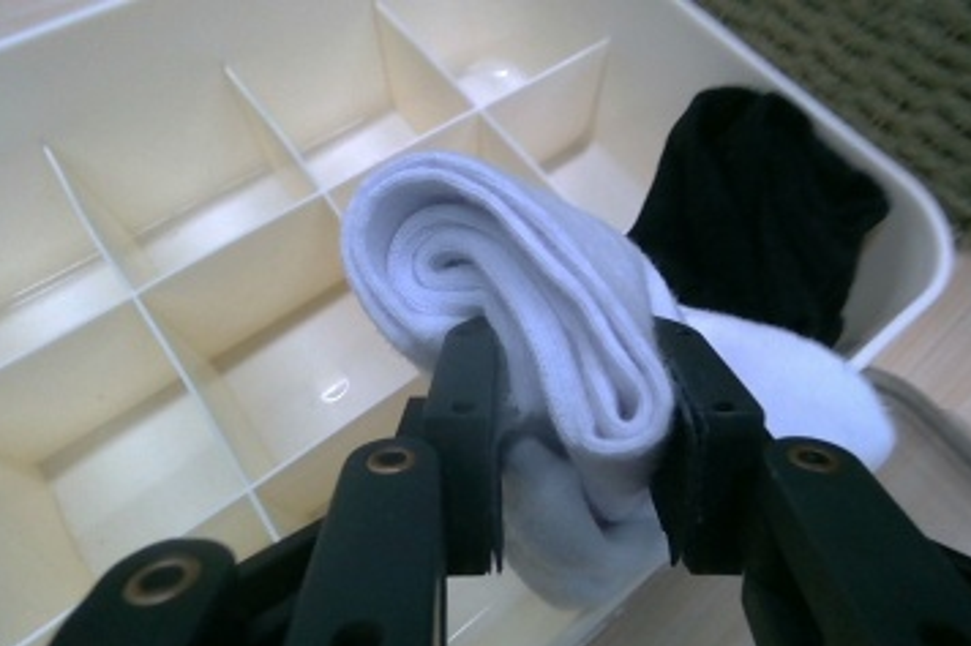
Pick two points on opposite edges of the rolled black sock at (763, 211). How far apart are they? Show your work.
True size ≈ 5.5 cm
Endpoints: (657, 171), (859, 247)
Apparent size = sqrt((859 - 657)^2 + (247 - 171)^2) = 216 px
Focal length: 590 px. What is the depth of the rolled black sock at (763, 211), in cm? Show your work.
Distance = focal length * true size / apparent size = 590 * 5.5 / 216 = 15.0 cm
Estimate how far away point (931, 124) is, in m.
0.218
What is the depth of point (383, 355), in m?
0.203
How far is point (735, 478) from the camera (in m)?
0.074
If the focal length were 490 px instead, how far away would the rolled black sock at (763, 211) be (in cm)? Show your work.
Distance = focal length * true size / apparent size = 490 * 5.5 / 216 = 12.5 cm
